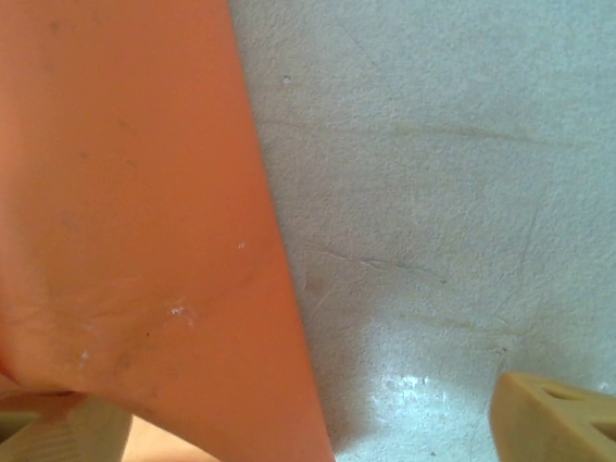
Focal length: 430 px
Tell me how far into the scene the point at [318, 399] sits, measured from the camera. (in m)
0.11
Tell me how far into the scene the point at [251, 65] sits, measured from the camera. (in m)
0.11
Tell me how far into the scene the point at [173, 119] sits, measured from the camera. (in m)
0.09
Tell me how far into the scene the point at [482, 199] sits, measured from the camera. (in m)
0.09
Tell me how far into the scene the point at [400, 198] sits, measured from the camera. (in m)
0.10
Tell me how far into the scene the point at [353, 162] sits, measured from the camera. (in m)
0.10
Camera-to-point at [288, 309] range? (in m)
0.11
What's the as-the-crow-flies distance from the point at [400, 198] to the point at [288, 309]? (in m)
0.04
